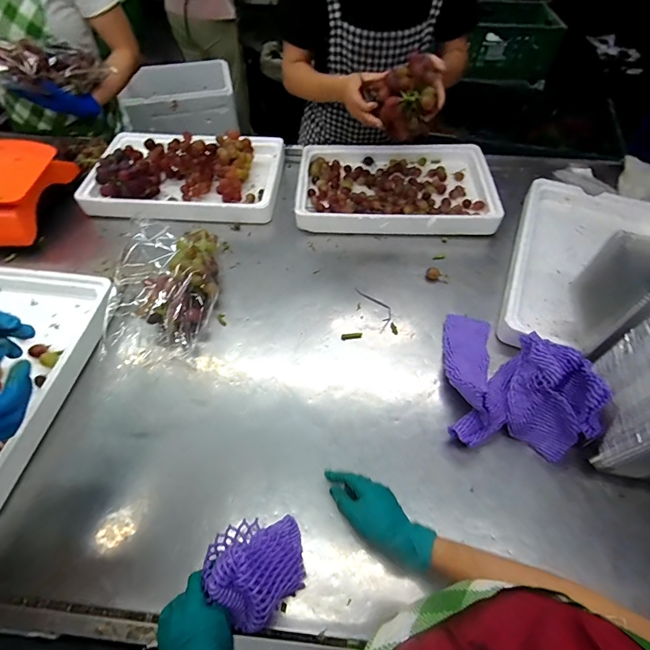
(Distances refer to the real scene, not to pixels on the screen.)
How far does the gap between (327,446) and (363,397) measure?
0.358ft

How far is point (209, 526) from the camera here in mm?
544

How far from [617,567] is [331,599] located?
396 mm

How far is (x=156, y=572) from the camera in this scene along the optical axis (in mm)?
516

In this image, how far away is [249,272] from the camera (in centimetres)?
84.2

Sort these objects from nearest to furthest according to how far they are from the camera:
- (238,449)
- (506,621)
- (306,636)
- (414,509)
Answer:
(506,621)
(306,636)
(414,509)
(238,449)

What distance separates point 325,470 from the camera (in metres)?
0.57

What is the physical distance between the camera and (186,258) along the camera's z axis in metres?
0.75

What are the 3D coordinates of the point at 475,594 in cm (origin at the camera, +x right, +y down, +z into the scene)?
(10.4, 18.5, 25.7)

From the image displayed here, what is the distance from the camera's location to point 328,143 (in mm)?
1120

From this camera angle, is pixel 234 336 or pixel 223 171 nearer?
pixel 234 336

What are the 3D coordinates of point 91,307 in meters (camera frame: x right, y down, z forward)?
(-0.468, -0.035, 0.749)

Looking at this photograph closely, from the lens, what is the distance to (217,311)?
78.1 cm

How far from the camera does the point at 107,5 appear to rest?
109.6 centimetres

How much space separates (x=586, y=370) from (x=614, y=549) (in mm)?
251

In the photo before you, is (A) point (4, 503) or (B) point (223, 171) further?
(B) point (223, 171)

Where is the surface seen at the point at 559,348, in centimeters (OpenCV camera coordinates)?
(37.7, 3.8, 60.0)

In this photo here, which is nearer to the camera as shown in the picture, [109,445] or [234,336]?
[109,445]

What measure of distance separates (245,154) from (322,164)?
0.720 feet

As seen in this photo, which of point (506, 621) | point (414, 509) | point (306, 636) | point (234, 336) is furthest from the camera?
point (234, 336)

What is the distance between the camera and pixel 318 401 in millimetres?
650

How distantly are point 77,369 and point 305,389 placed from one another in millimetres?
401

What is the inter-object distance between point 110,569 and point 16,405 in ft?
0.84
